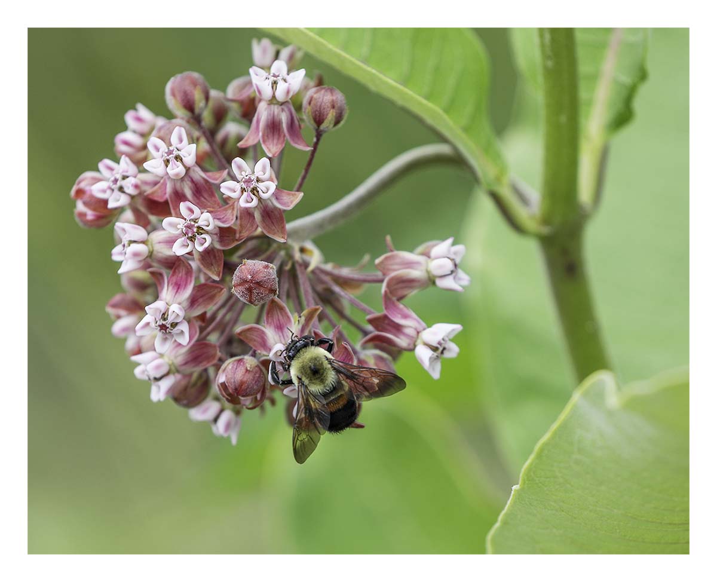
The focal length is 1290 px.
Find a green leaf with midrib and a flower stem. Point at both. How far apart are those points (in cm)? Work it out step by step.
Green leaf with midrib: pixel (420, 80), depth ≈ 20.2 cm
Flower stem: pixel (565, 204), depth ≈ 20.5 cm
Gap across the image ≈ 3.0 cm
Depth gap = 20.5 - 20.2 = 0.3 cm
Distance = √(gap across the image² + depth gap²) = √(3.0² + 0.3²) = 3.0 cm
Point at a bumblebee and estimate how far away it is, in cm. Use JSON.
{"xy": [327, 390], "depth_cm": 19.0}
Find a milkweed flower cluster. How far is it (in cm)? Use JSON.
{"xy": [243, 248], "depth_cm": 18.9}
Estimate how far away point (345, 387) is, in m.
0.190
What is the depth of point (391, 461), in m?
0.268
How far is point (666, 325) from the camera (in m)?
0.277
